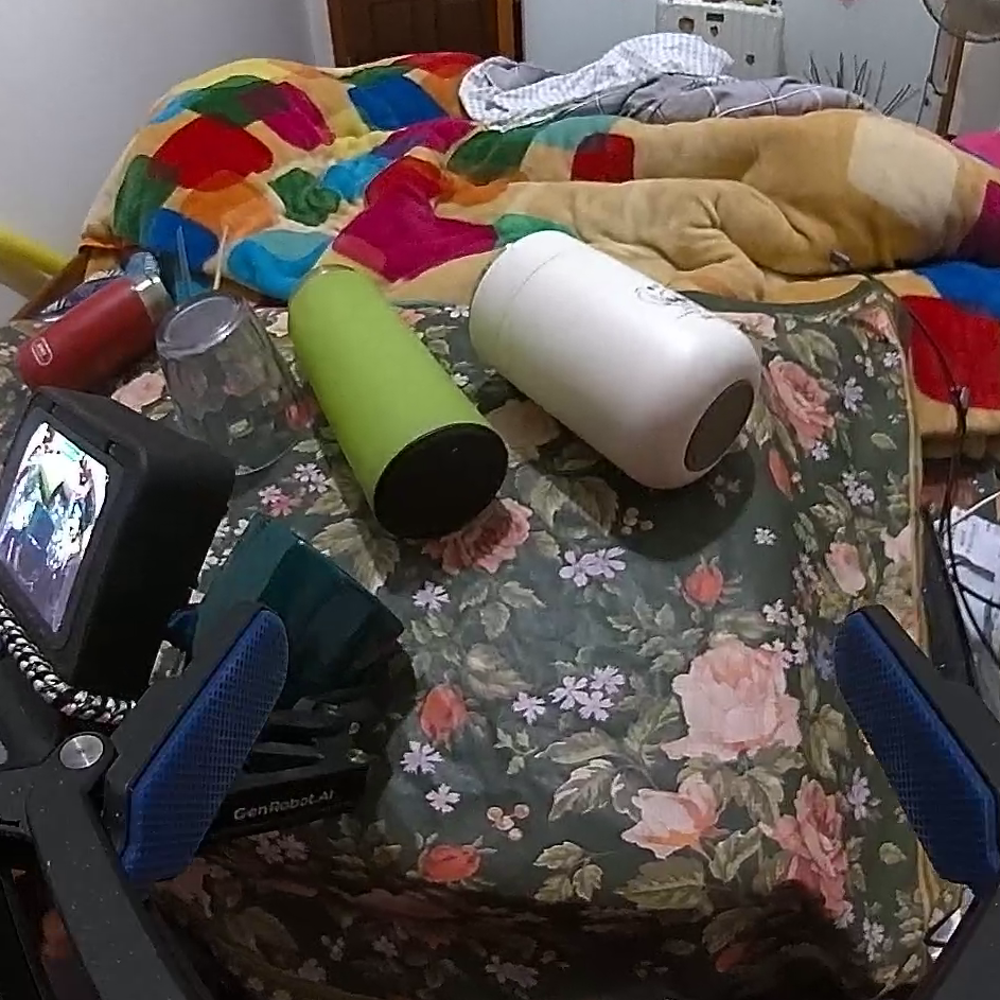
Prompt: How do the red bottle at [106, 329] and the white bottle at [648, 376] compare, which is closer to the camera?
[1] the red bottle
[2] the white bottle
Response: [2] the white bottle

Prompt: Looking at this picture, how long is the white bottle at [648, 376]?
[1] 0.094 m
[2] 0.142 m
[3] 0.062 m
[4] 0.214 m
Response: [2] 0.142 m

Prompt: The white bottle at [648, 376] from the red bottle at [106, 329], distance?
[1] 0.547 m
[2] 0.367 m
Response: [2] 0.367 m

